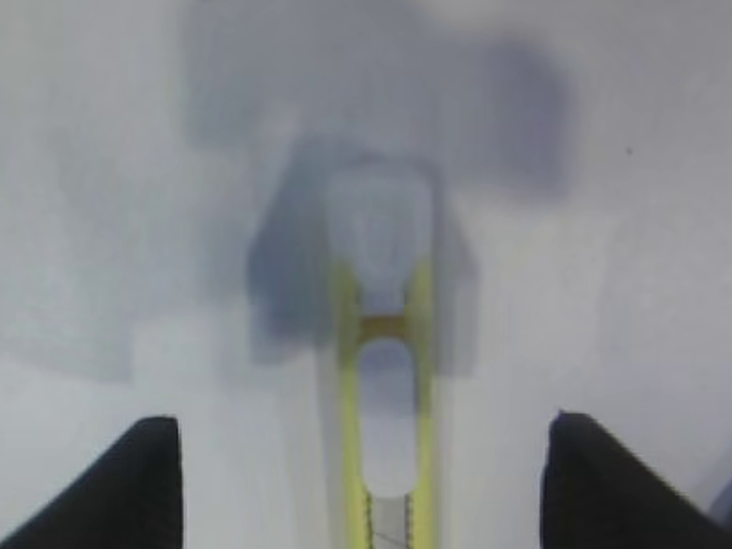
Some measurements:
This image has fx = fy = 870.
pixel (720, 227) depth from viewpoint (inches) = 5.5
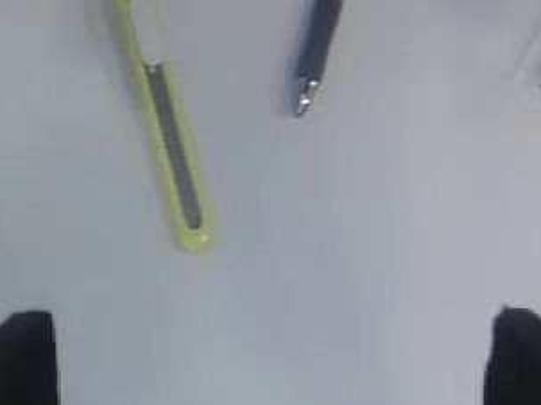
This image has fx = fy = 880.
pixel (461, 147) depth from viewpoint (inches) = 15.6
